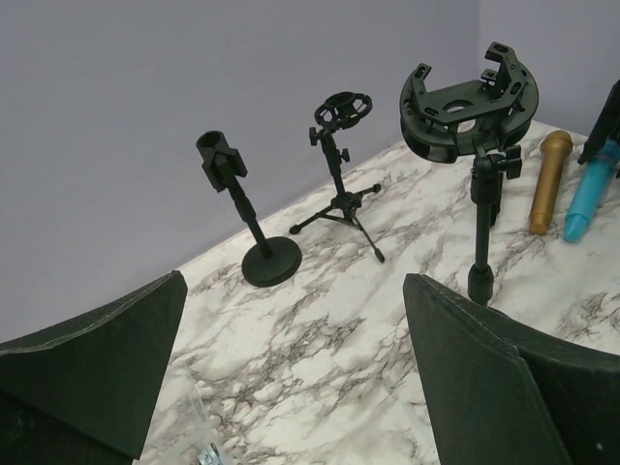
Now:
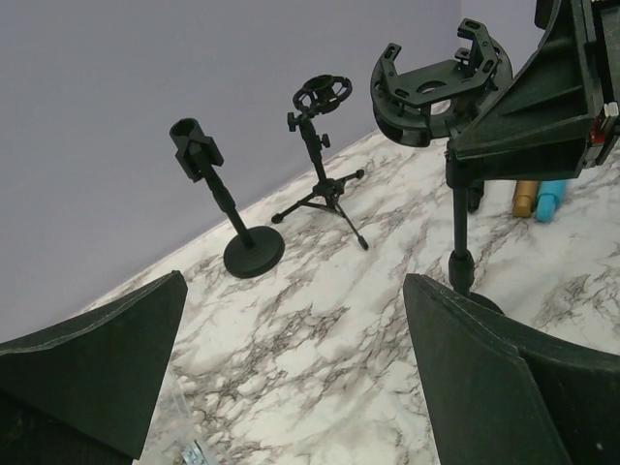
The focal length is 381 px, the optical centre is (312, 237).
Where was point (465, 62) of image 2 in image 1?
[491, 83]
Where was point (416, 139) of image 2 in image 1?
[443, 156]
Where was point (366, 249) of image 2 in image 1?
[382, 262]
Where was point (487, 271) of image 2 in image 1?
[503, 287]
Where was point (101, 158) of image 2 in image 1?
[129, 167]
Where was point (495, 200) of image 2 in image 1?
[511, 216]
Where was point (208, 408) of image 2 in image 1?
[225, 413]
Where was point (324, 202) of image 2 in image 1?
[341, 215]
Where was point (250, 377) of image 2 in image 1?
[266, 384]
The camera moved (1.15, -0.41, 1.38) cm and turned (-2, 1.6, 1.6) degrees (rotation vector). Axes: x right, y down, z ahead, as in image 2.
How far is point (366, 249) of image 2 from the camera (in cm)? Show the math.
Same point in image 1: (382, 262)
Lens distortion: small
With the camera's turn undone = (382, 262) rotated by (2, -1.6, -1.6) degrees = (371, 247)
Parallax in x = 371 − 366 = 5 px, too small to triangulate
Depth ≈ 60.2 cm
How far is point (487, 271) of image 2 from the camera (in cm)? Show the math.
Same point in image 1: (503, 287)
Lens distortion: small
With the camera's turn undone = (503, 287) rotated by (2, -1.6, -1.6) degrees = (490, 268)
Parallax in x = 490 − 487 = 3 px, too small to triangulate
Depth ≈ 51.6 cm
